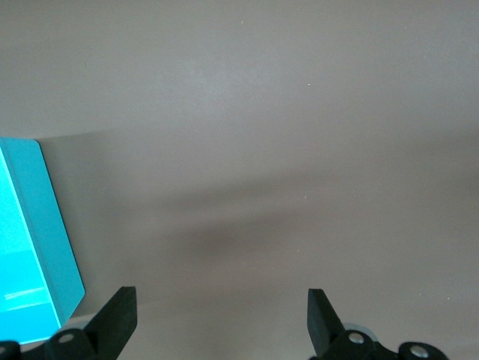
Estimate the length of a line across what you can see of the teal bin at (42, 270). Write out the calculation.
Physical span: about 30.2 cm
Opposite edges: (42, 154), (42, 339)
Span in pixels = 339 - 154 = 185 px
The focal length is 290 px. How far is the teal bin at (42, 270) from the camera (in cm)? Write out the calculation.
Distance = focal length * physical span / span in pixels = 290 * 30.2 / 185 = 47.3 cm
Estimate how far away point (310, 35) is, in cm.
48.5
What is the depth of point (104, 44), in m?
0.470
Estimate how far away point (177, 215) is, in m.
0.534
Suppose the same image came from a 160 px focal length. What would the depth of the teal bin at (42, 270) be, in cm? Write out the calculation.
Distance = focal length * physical span / span in pixels = 160 * 30.2 / 185 = 26.1 cm
